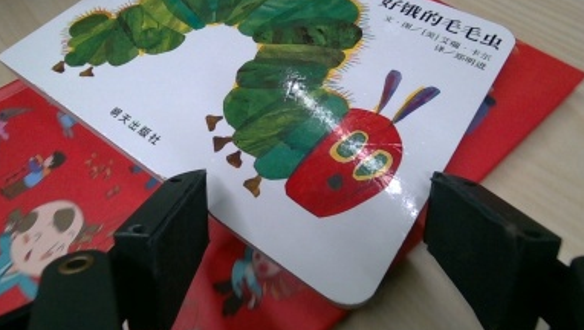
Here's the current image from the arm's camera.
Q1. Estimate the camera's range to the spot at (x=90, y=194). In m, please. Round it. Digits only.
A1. 0.12

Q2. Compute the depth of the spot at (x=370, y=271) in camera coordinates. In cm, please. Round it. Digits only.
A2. 8

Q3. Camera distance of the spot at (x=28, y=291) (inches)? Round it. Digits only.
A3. 4

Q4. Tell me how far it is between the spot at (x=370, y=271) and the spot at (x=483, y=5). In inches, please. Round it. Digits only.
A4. 7

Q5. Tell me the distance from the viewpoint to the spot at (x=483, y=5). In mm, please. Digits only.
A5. 176

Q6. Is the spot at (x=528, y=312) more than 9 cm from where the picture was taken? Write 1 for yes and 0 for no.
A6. 0

